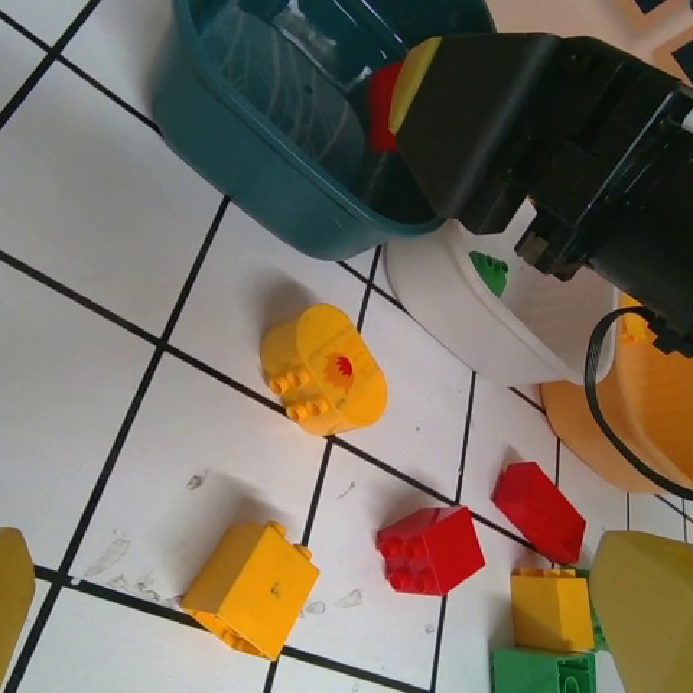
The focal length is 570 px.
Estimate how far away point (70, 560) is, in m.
0.207
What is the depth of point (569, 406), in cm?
39.4
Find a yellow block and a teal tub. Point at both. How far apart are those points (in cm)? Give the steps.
Yellow block: pixel (250, 592), depth ≈ 21.2 cm
Teal tub: pixel (259, 80), depth ≈ 32.5 cm
Offset across the image ≈ 24.5 cm
Depth offset = 32.5 - 21.2 = 11.3 cm
Distance = √(offset across the image² + depth offset²) = √(24.5² + 11.3²) = 27.0 cm
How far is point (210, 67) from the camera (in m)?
0.221
